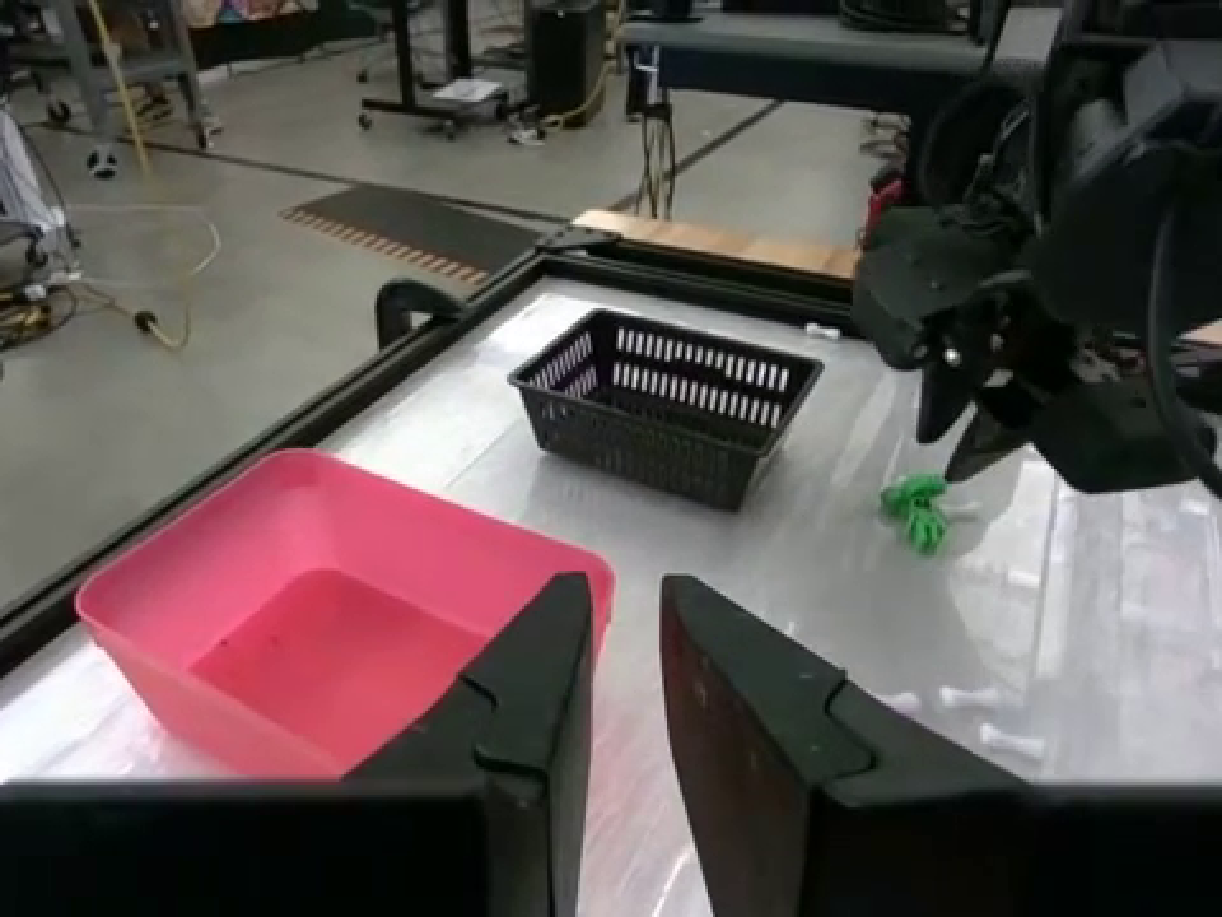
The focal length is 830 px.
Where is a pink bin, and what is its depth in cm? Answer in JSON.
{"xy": [294, 615], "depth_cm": 39.6}
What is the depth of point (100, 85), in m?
3.890
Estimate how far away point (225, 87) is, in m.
5.222
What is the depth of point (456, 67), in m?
4.586
